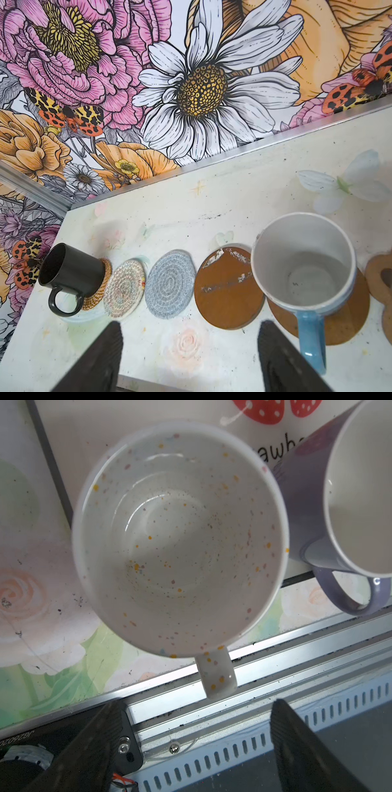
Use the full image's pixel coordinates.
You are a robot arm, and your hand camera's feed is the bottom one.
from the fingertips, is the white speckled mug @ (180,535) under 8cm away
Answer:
no
